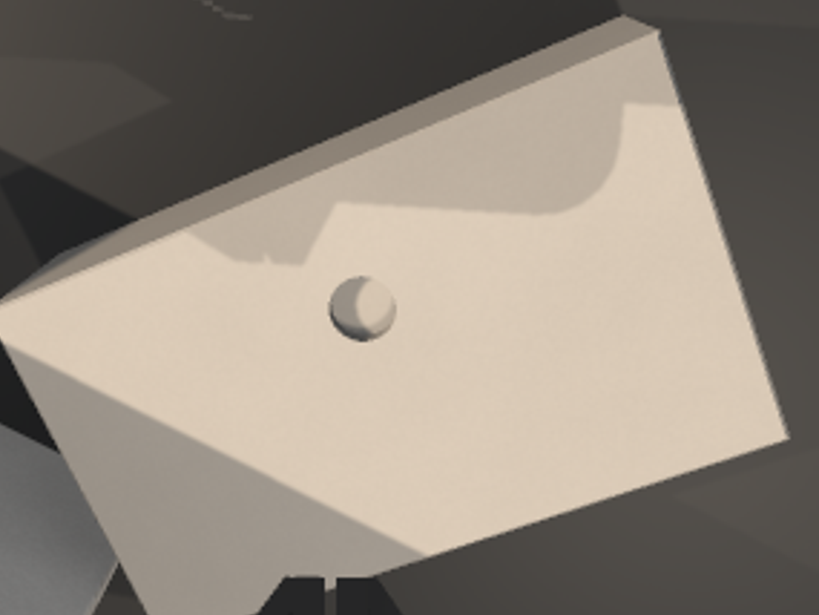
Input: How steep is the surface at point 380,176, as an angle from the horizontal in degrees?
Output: 0
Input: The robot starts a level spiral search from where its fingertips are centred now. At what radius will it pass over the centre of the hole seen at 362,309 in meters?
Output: 0.012
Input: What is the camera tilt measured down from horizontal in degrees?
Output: 74
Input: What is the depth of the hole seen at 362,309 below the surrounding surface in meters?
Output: 0.003
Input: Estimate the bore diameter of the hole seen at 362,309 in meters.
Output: 0.009
